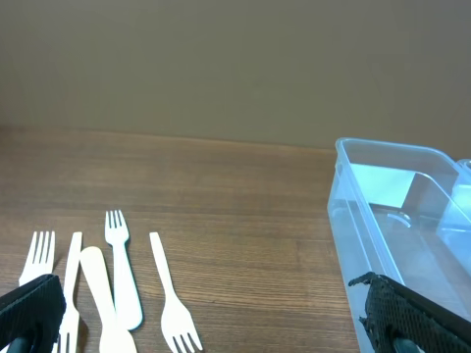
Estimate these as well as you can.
Robot, is the container located at <424, 230> under 78 cm from your finger tips? Answer: Yes.
Let me know the depth of the fork located at <178, 323>. Use cm. Answer: About 27.0 cm.
With respect to the gripper, is the fork located at <178, 323> located on the left or on the right? Answer: Left.
For a straight-on approach to the white handle located at <125, 290>, what lateral and vertical repositioning does the gripper need first, in cm? Answer: Left: 8.4 cm / down: 15.0 cm.
How much farther forward along the gripper's axis is the white handle located at <125, 290> than the fingertips, in cm? Answer: About 14.6 cm.
